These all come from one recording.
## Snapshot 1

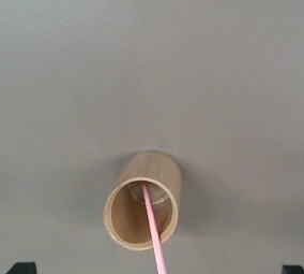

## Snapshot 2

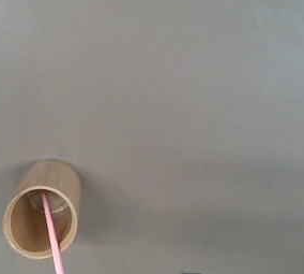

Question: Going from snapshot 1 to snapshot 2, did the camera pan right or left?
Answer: Right

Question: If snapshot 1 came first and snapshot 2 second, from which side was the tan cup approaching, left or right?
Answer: Right

